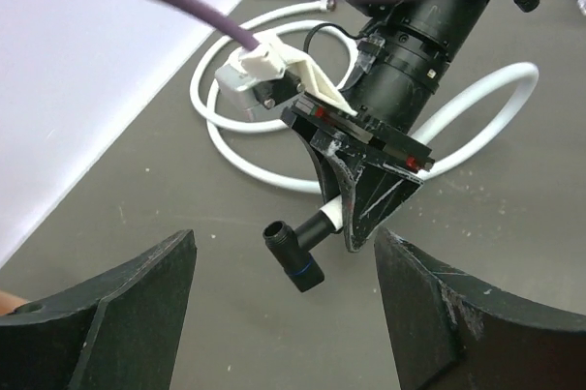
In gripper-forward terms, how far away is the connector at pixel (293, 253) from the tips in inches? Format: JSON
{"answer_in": 3}
